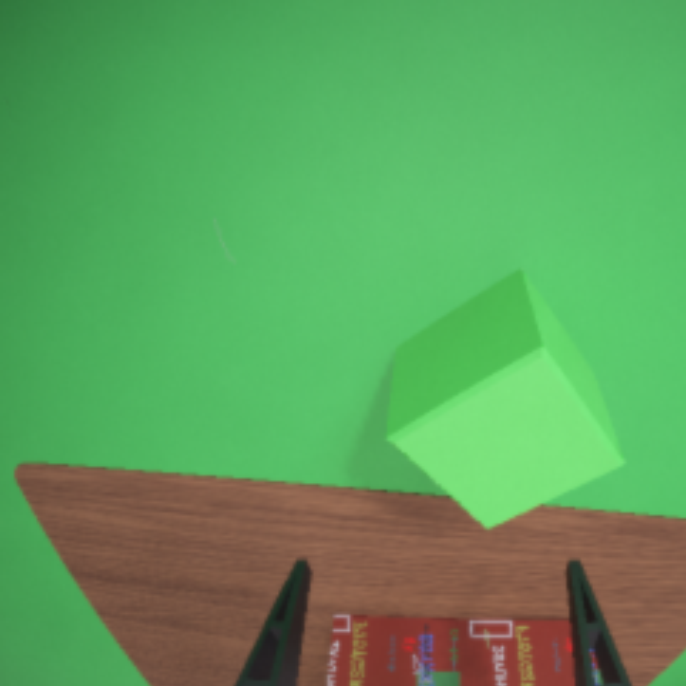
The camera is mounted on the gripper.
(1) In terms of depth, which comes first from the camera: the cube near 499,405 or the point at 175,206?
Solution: The cube near 499,405 is closest.
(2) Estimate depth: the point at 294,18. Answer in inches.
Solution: About 4.3 in.
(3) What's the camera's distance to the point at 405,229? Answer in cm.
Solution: 13.4 cm, roughly.
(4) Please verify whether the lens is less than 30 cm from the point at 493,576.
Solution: Yes.
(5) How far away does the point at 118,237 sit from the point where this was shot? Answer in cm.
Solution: Maybe 14.4 cm.
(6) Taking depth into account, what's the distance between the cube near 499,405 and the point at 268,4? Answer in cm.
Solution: About 10.3 cm, straight-line.
